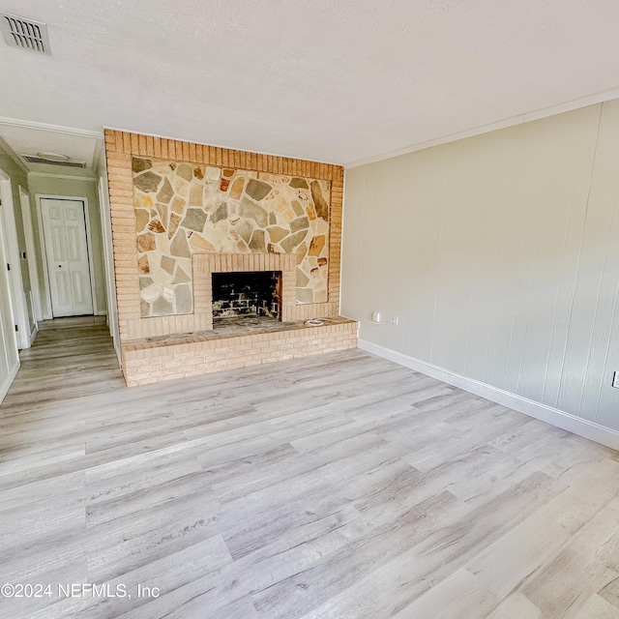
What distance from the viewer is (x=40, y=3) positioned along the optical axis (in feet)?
5.06

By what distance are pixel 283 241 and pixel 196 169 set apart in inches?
49.3

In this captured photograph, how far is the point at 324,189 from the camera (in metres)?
4.67

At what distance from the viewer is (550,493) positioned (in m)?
2.05

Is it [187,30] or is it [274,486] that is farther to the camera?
[274,486]

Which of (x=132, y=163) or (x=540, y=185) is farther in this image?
(x=132, y=163)

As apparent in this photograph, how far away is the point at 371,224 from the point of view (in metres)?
4.39

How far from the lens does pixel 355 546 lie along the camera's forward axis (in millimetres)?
1671

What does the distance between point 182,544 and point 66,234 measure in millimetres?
5943

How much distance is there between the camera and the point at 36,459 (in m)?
2.28

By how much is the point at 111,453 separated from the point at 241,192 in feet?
9.41

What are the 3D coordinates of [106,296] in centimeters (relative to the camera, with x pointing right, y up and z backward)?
(-314, 20, -571)

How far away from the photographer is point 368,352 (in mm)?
4539

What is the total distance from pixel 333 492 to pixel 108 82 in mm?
2811

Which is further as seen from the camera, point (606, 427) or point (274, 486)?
point (606, 427)

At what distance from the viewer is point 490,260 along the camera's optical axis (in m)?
3.14

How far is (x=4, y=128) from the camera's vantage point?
3.25 m

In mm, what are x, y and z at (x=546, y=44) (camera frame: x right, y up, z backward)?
(1156, 1293, -1793)

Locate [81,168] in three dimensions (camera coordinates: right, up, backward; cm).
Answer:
(-321, 199, -520)

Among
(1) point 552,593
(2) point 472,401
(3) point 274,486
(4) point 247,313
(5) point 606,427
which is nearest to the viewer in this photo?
(1) point 552,593

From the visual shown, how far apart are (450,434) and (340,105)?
2.48m

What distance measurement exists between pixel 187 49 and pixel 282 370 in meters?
2.82

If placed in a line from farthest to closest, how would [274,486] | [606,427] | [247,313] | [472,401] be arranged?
[247,313], [472,401], [606,427], [274,486]
